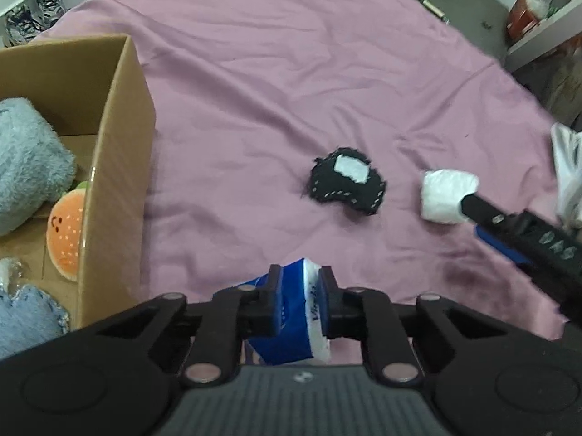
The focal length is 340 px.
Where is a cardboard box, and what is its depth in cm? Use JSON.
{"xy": [122, 145], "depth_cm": 14.5}
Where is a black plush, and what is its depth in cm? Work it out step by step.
Location: (348, 181)
Endpoints: (312, 168), (385, 189)
Size in the image = √((385 − 312)² + (189 − 168)²) = 76 px
Physical size ≈ 5.4 cm
Distance = focal length × physical size / size in the image = 340 × 5.4 / 76 = 24.2 cm
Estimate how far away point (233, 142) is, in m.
0.244
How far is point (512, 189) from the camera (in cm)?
29.9
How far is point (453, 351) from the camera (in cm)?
6.3
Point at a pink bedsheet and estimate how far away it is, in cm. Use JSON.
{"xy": [283, 72], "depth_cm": 29.0}
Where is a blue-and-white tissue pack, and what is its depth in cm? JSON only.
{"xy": [294, 308], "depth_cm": 12.4}
